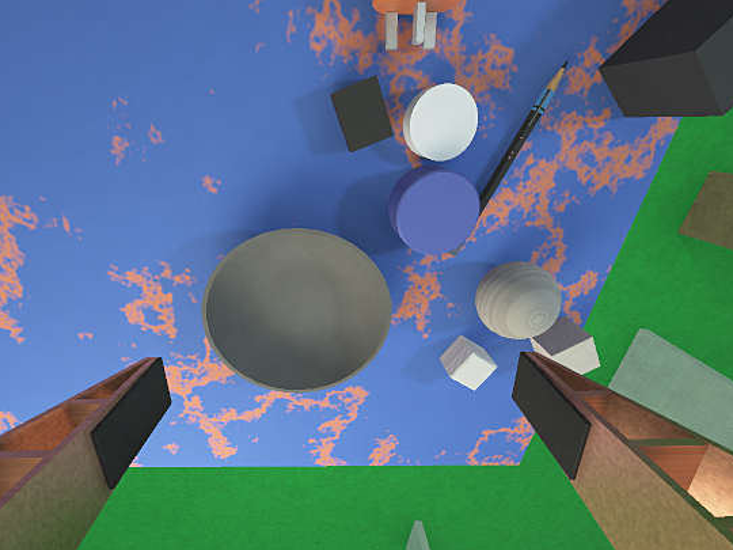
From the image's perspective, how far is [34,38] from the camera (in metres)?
0.186

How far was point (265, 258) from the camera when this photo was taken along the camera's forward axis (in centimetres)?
24.4

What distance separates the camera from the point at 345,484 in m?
1.717

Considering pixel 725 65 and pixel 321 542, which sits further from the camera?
pixel 321 542

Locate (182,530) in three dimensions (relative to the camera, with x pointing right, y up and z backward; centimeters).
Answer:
(-93.3, -129.3, -167.9)

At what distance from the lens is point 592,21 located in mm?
229

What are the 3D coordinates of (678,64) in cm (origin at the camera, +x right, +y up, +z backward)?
(15.7, 10.6, -19.6)

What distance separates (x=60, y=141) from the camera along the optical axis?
0.205 meters

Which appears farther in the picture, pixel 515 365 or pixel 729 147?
pixel 729 147

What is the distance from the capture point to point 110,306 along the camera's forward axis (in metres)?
0.248

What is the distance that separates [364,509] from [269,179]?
80.88 inches

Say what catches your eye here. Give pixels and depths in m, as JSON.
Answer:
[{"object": "block", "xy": [701, 48], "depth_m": 0.183}, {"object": "cap", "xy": [440, 122], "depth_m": 0.221}, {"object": "pencil", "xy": [517, 143], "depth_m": 0.243}, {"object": "bowl", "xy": [296, 310], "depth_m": 0.269}, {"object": "cylinder", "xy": [433, 209], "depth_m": 0.229}, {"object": "ball", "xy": [517, 300], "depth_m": 0.240}]

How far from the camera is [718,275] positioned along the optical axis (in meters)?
1.540

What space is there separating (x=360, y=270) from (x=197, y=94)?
147 mm

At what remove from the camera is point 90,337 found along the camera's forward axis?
255 millimetres

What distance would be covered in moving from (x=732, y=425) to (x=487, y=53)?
1659mm

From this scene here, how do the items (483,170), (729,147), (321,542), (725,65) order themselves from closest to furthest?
(725,65) < (483,170) < (729,147) < (321,542)

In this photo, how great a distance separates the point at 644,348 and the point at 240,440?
179.6 cm
